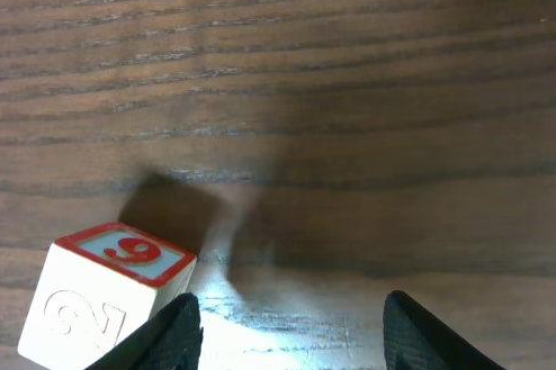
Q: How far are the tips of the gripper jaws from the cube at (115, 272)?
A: Around 1.8 in, I'd say.
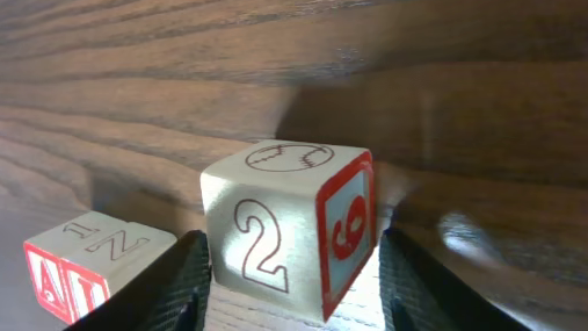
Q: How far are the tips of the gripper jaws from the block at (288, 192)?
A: Around 1.2 in, I'd say.
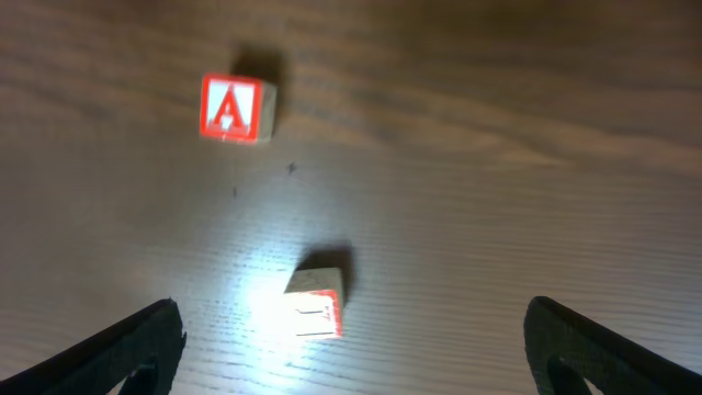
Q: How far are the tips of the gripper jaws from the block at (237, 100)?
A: Around 4.8 in, I'd say.
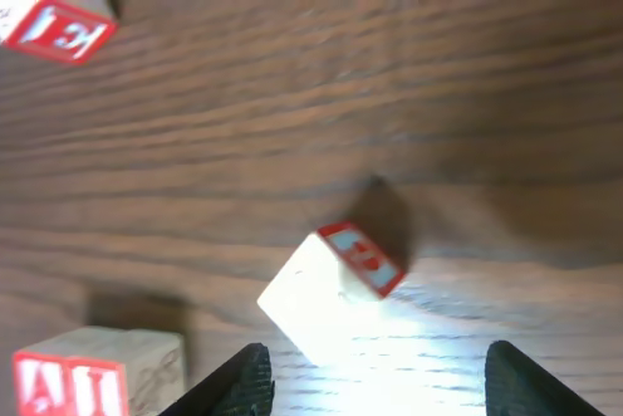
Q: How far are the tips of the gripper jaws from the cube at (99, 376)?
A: Around 4.7 in, I'd say.
